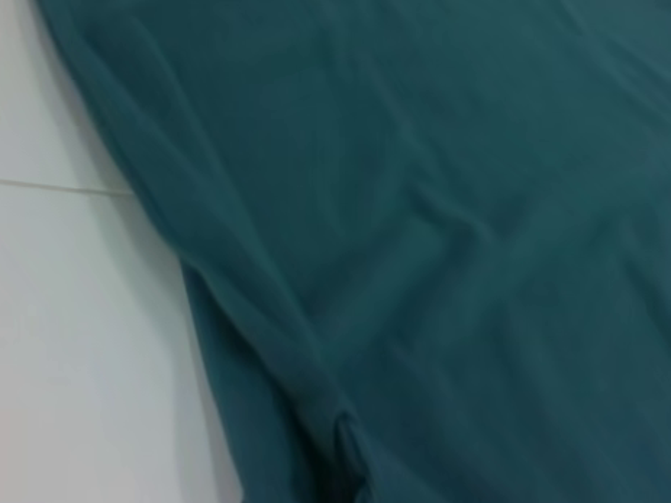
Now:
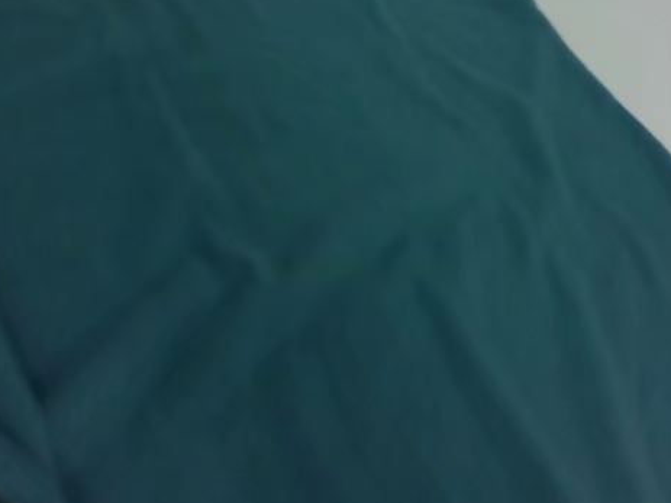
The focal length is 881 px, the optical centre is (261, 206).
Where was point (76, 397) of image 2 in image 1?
[334, 317]
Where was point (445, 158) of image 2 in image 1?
[643, 145]
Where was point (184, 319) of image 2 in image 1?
[418, 263]
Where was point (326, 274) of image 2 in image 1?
[542, 238]
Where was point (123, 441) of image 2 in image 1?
[380, 358]
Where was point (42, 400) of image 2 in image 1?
[307, 316]
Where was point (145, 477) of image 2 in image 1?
[403, 391]
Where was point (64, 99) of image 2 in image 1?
[290, 63]
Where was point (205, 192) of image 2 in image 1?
[422, 154]
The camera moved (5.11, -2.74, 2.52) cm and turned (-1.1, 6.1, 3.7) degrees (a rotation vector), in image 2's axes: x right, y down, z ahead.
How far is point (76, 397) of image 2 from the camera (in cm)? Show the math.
Same point in image 1: (334, 317)
Lens distortion: small
Corrected for the turn = (334, 317) rotated by (1.1, -6.1, -3.7) degrees = (246, 298)
Disparity in x = 246 − 76 = 170 px
Pixels from centre = 246 − 261 = -15 px
Depth = (focal length × move right − pixels from centre × move ahead) / disparity = (881 × 5.11 − (-15) × 2.52) / 170 = (4501.91 − (-37.8)) / 170 = 4539.71 / 170 = 26.7 cm
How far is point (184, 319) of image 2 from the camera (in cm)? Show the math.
Same point in image 1: (418, 263)
Lens distortion: small
Corrected for the turn = (418, 263) rotated by (1.1, -6.1, -3.7) degrees = (325, 238)
Disparity in x = 325 − 184 = 141 px
Pixels from centre = 325 − 261 = 64 px
Depth = (focal length × move right − pixels from centre × move ahead) / disparity = (881 × 5.11 − 64 × 2.52) / 141 = (4501.91 − 161.28) / 141 = 4340.63 / 141 = 30.8 cm
